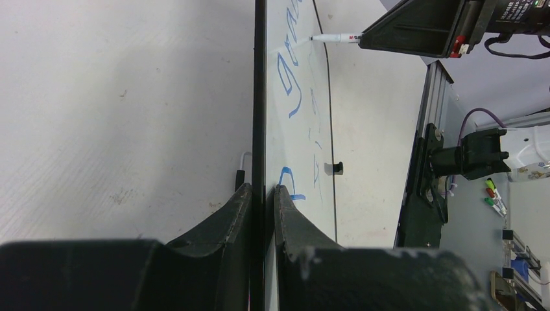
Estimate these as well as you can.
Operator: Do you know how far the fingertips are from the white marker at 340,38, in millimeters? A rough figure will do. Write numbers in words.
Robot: Two hundred eighteen millimetres
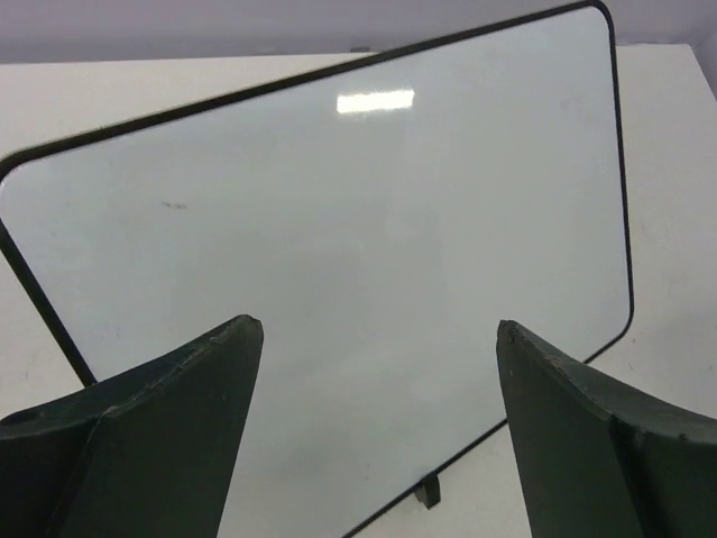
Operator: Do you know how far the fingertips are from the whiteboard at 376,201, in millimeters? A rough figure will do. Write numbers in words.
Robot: One hundred fifty-nine millimetres
